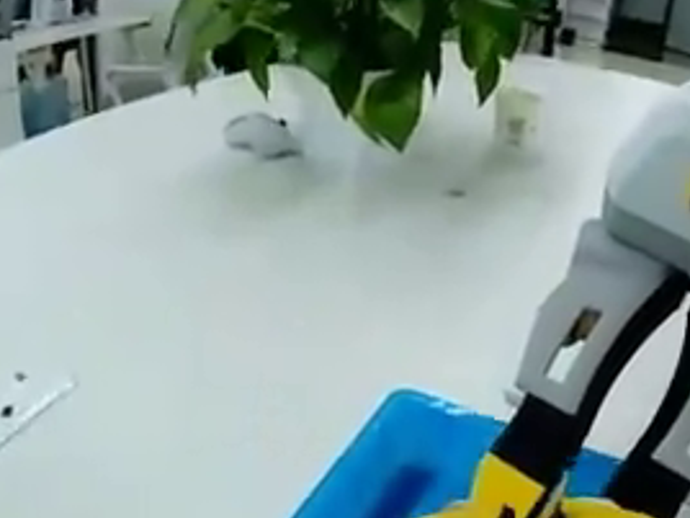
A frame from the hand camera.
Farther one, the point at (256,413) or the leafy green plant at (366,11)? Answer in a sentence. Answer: That's the leafy green plant at (366,11).
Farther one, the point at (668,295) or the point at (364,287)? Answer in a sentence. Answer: That's the point at (364,287).
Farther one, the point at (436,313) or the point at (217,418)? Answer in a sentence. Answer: That's the point at (436,313).
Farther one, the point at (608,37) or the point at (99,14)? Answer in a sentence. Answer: That's the point at (608,37).
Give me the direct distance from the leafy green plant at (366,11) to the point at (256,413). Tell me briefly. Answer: Roughly 36 centimeters.
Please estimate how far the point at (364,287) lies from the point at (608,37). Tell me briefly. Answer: About 615 centimeters, straight-line.
